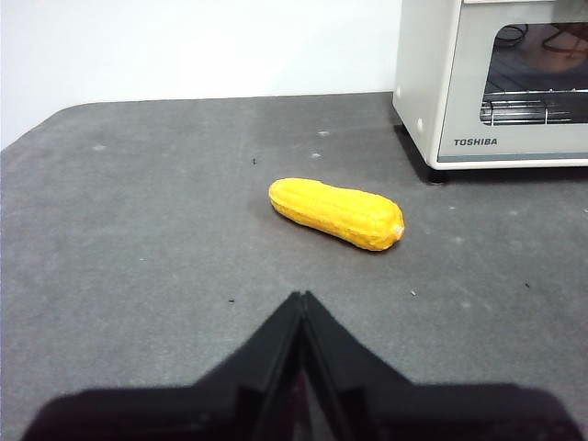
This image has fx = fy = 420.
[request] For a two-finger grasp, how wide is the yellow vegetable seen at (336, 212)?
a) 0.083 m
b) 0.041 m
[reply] b
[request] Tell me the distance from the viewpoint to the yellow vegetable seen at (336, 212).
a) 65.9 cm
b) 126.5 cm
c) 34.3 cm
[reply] c
